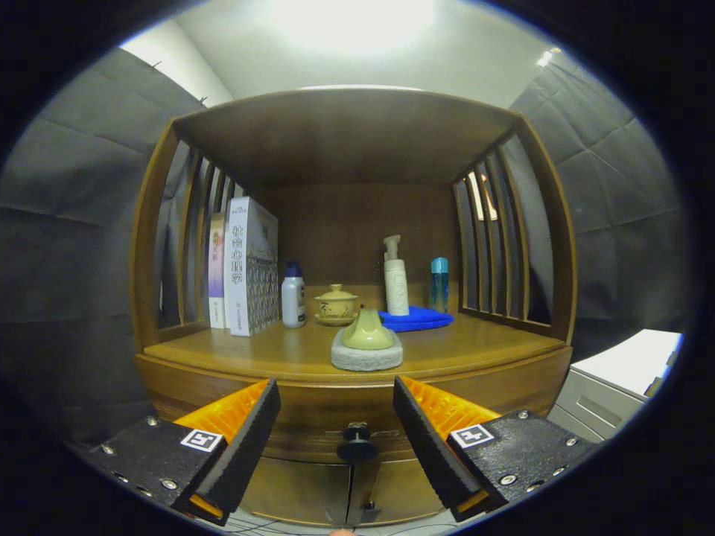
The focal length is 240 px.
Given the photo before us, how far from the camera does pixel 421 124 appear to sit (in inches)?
12.53

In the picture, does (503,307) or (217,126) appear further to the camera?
(503,307)

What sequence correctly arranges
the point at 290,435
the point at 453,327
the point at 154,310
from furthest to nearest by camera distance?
the point at 453,327 > the point at 154,310 > the point at 290,435

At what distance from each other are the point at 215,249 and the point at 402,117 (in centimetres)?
40.0

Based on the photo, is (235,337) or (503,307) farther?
(503,307)

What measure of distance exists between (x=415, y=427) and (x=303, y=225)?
0.534m

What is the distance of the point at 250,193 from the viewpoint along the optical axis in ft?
1.831

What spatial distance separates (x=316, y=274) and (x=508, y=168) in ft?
1.554

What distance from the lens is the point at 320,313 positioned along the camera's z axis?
434 millimetres

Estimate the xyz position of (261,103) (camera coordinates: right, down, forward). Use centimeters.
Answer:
(-12.2, -26.5, 24.2)

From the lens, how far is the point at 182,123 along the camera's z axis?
23.0 cm

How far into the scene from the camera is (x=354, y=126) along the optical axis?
32.8 cm

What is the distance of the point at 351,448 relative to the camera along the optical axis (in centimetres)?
15.5

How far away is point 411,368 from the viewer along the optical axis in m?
0.216

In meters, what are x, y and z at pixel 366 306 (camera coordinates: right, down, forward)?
(0.020, 0.099, 0.546)

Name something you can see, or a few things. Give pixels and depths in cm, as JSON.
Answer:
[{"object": "wooden cabinet", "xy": [348, 222], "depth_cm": 56.5}]

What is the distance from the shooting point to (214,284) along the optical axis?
369 mm

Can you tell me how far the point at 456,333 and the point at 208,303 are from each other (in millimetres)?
416
